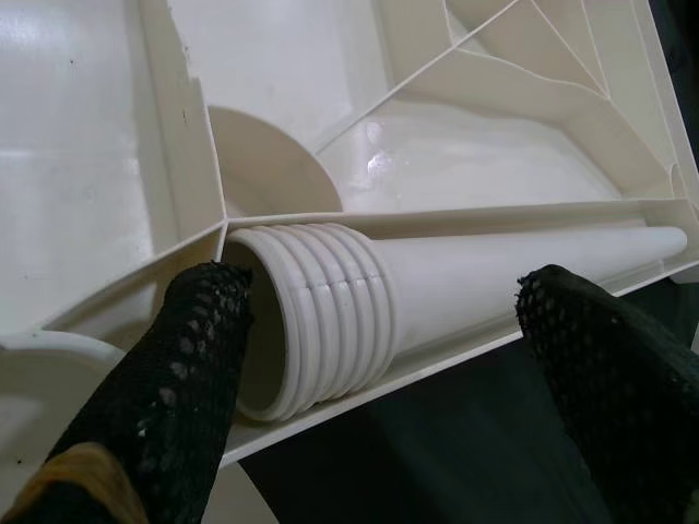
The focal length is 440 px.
Estimate depth: the spot at pixel (344, 245). (in inches)
Answer: 3.9
What is the depth value of the spot at pixel (338, 25)? (in inches)
Answer: 6.6
Estimate how far from the lens the spot at pixel (622, 319) is. (in inches)
Answer: 2.7
Out of the spot at pixel (371, 394) and the spot at pixel (202, 480), which one is the farther away?
Answer: spot at pixel (371, 394)
If I'm looking through this camera, how far away is the spot at pixel (333, 278)? (in inches)
Answer: 3.7
I'd like the distance from the camera to the spot at pixel (14, 98). (in inches)
Answer: 4.4
The spot at pixel (333, 278) from the spot at pixel (14, 98), distance? (in inches)
Answer: 3.7
What is the Euclidean distance between the spot at pixel (202, 480) and the spot at pixel (338, 25)? (in inches)
Answer: 6.3
